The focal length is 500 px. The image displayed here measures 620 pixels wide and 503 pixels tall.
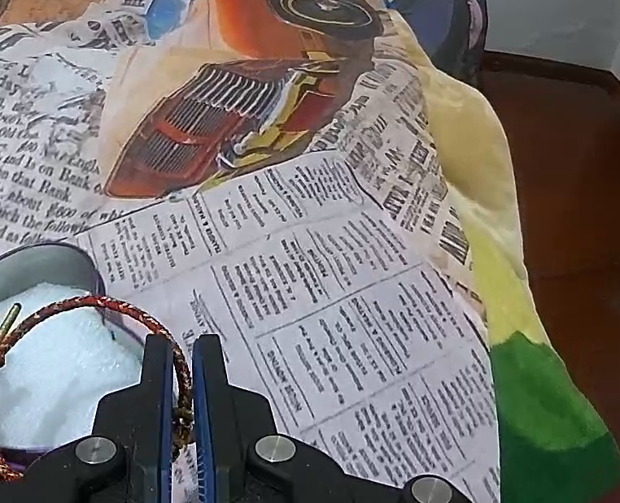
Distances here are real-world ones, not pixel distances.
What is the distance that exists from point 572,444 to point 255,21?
19.27 inches

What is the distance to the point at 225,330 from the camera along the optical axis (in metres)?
0.204

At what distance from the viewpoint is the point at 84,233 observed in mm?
229

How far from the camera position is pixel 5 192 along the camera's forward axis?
227mm

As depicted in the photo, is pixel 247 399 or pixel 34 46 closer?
pixel 247 399

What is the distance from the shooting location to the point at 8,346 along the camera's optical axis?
121mm

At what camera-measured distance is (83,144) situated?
0.829ft

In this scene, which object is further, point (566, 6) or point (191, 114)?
point (566, 6)

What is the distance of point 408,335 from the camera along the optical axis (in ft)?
0.698

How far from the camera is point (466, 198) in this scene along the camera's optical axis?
0.419 meters

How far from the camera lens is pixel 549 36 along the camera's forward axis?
1.573 meters

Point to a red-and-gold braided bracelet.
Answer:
(58, 313)

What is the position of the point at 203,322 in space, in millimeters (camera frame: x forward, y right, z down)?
(206, -44, 30)

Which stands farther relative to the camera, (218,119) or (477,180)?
(477,180)

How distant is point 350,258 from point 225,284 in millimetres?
60

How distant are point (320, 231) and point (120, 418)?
17.2 cm

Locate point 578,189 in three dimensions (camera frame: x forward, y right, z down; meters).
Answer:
(1.300, 0.794, -0.160)
